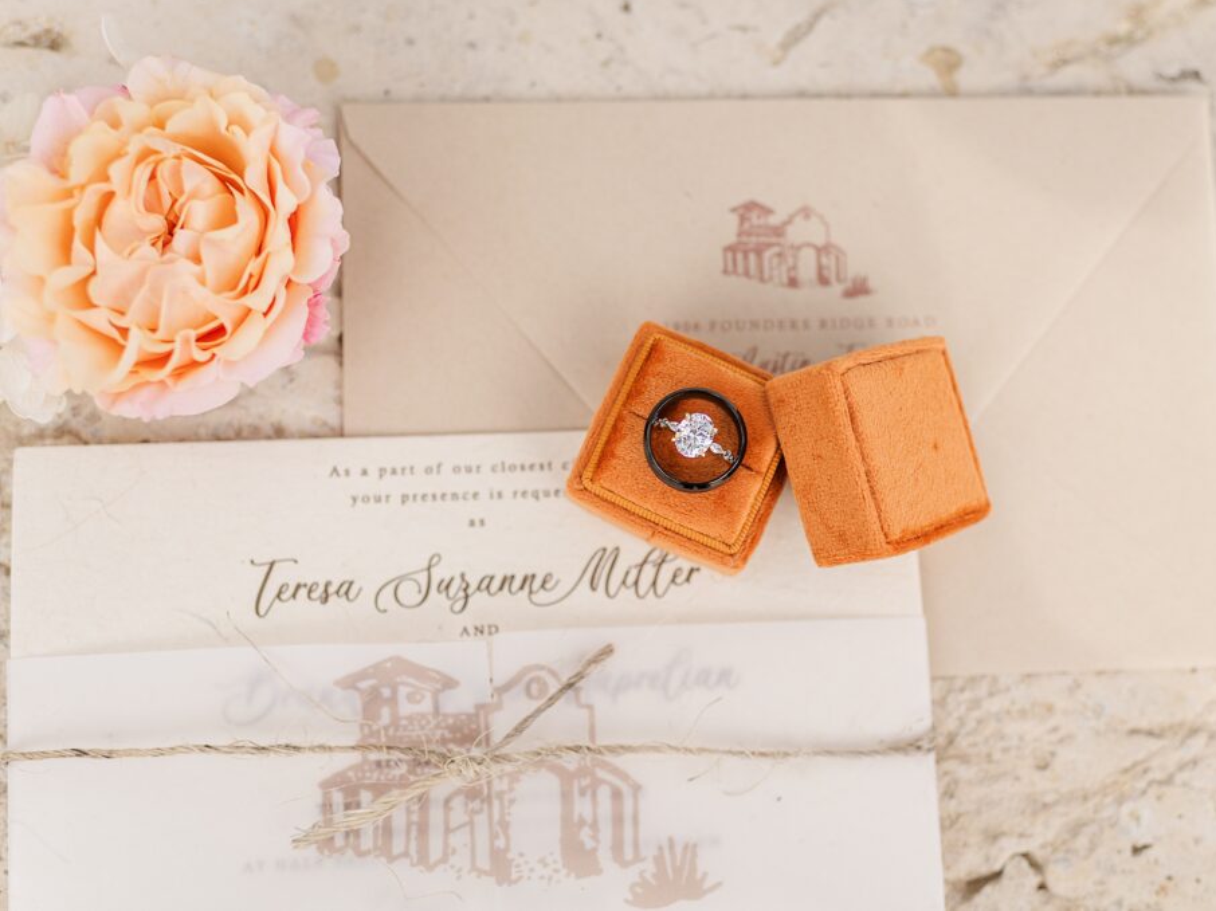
[INFO] the ring box lid camera distance: 21 cm
[INFO] the wedding invitation card at [442, 674] → the envelope flap at [814, 153] length: 13 cm
[INFO] viewer distance to the spot at [18, 246]: 20 cm
[INFO] depth of the cream envelope: 24 cm
[INFO] estimated depth of the envelope flap at [814, 153]: 25 cm
[INFO] the spot at [1142, 24] rearward offset from the spot at [699, 409]: 4 cm
[INFO] sensor-to-orange velvet ring box distance: 22 cm
